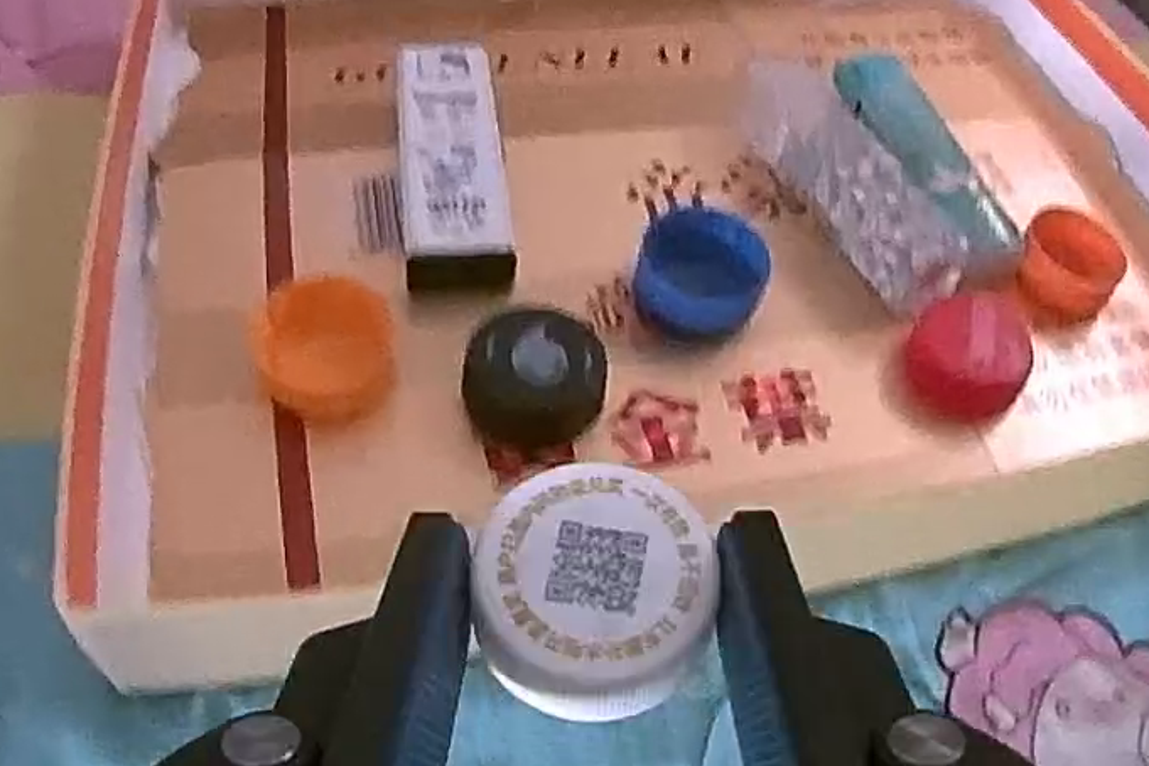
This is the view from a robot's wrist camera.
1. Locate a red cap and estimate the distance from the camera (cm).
<970, 353>, 22.2 cm
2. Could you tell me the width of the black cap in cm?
Approx. 2.9 cm.
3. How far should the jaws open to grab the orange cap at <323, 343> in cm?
Approx. 3.0 cm.
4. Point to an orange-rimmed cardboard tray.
<103, 260>
